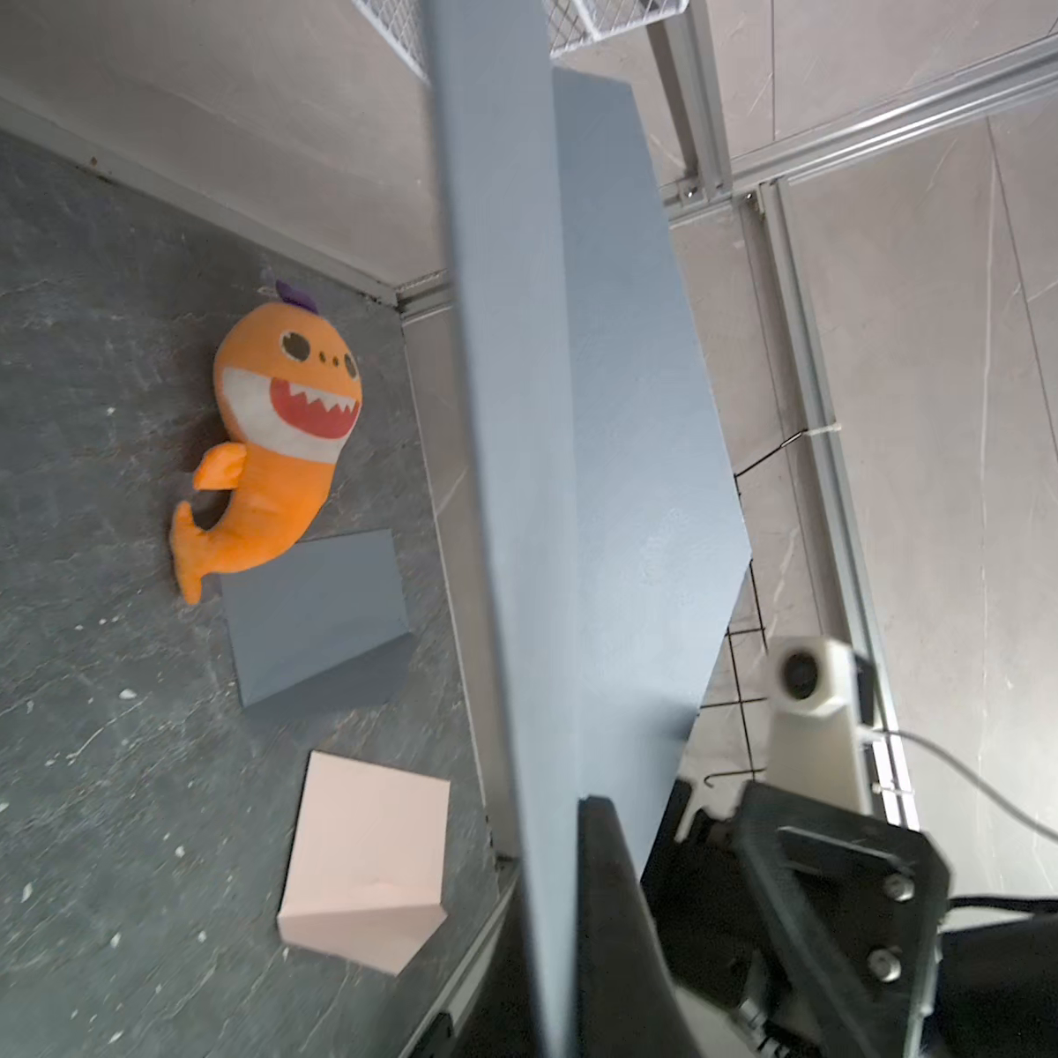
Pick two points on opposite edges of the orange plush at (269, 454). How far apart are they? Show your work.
Physical span ≈ 21.1 cm
Opposite edges: (239, 571), (310, 299)
Apparent span = sqrt((310 - 239)^2 + (571 - 299)^2) = 281 px
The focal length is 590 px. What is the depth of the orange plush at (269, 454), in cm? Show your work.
Distance = focal length * physical span / apparent span = 590 * 21.1 / 281 = 44.3 cm
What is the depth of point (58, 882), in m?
0.328
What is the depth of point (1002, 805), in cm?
62.0
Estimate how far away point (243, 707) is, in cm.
45.3
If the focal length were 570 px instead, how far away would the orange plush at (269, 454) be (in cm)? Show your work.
Distance = focal length * physical span / apparent span = 570 * 21.1 / 281 = 42.8 cm
